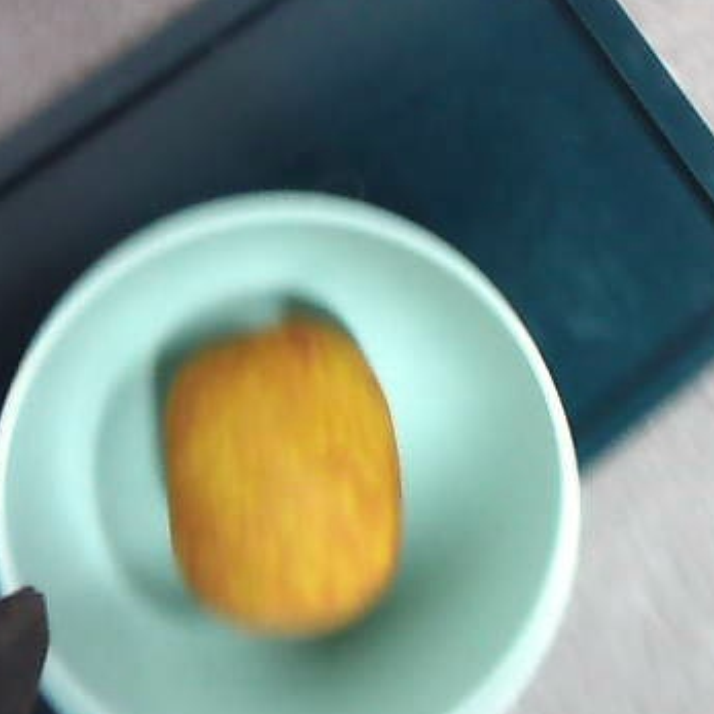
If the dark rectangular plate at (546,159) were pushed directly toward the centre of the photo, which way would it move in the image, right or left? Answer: left
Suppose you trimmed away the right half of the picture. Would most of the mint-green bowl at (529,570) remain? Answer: no
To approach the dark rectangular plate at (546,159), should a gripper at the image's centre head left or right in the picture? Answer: right
